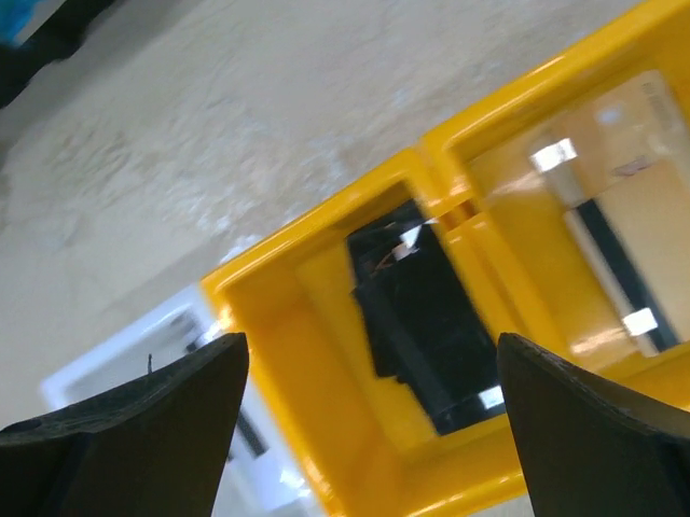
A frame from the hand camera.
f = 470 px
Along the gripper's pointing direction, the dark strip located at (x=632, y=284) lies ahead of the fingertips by 7cm.
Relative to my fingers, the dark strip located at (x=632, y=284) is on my right.
